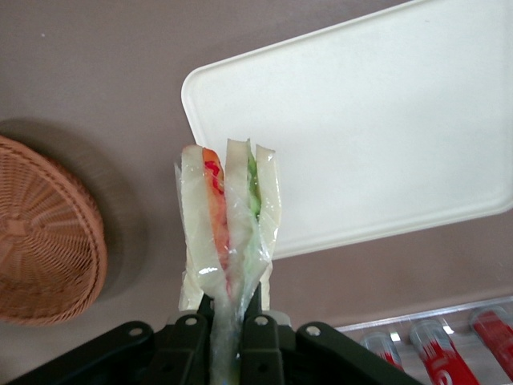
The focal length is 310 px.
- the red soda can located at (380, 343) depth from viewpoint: 47.5 cm.
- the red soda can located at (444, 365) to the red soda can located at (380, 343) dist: 9.2 cm.
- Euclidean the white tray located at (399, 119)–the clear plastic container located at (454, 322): 32.4 cm.
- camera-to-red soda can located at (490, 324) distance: 43.6 cm.
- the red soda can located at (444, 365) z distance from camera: 40.1 cm.
